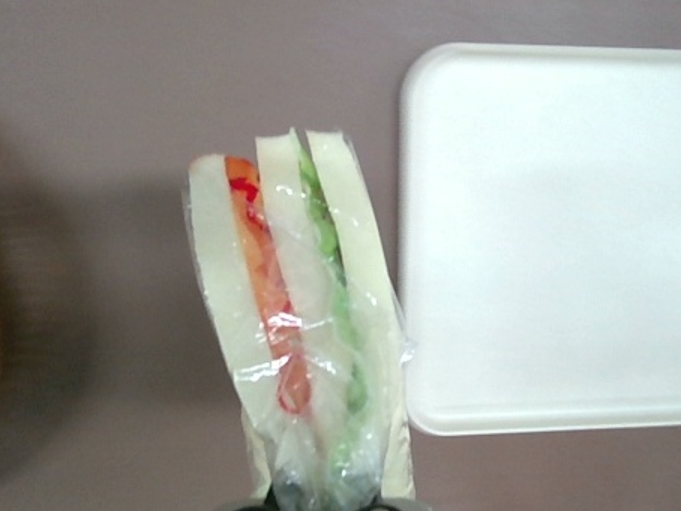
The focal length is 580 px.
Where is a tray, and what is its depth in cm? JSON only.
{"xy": [642, 228], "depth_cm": 40.4}
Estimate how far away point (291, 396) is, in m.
0.13
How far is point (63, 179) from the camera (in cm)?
35.8
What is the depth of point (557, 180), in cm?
38.8
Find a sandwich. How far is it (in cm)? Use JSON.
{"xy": [300, 312], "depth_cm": 13.5}
